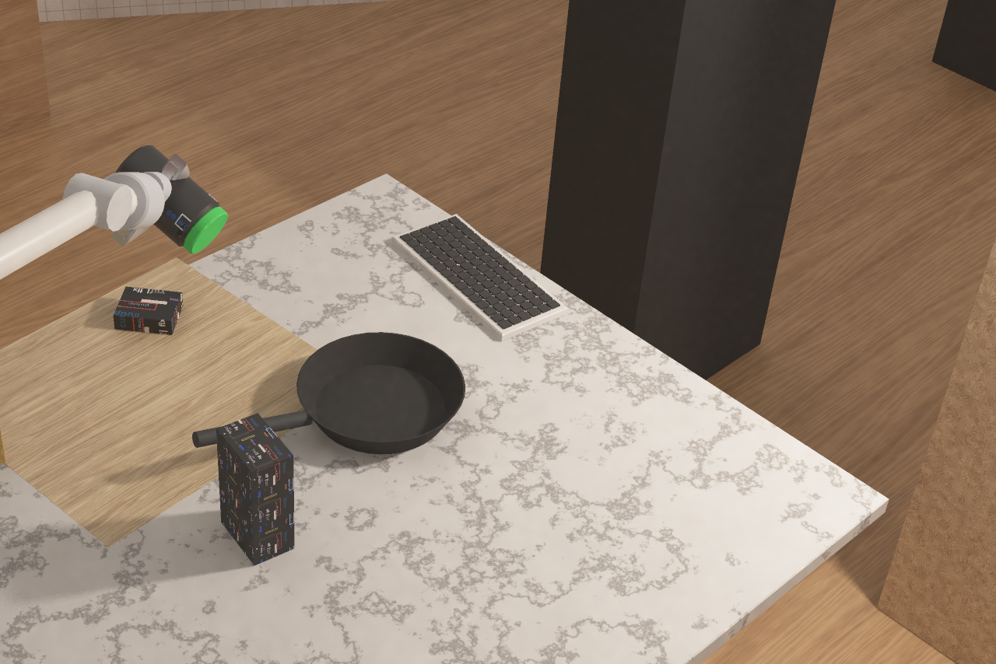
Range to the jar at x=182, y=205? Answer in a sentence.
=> The photo places the jar at x=182, y=205 at a depth of 2.14 metres.
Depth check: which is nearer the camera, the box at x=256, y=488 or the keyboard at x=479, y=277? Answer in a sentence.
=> Of the box at x=256, y=488 and the keyboard at x=479, y=277, the shallower in depth is the box.
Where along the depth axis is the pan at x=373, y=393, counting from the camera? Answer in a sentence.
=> The range from the camera to the pan at x=373, y=393 is 2.35 metres.
